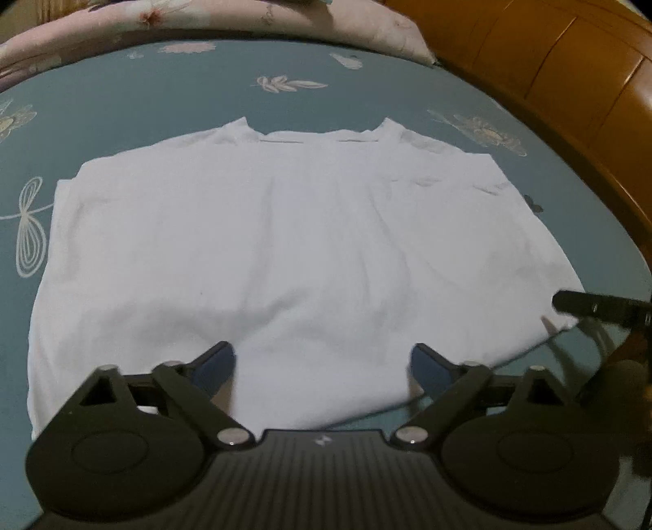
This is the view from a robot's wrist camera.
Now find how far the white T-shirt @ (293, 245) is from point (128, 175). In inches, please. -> Roughly 6.2 inches in a straight line.
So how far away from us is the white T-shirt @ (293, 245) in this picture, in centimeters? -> About 18.6 centimeters from the camera.
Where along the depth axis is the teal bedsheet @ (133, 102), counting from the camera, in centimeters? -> It's about 30.4 centimeters away.
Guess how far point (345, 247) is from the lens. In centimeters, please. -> The depth is 19.5 centimeters.
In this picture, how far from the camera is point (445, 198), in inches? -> 10.3 inches, roughly.
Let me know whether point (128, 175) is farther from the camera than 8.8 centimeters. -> yes
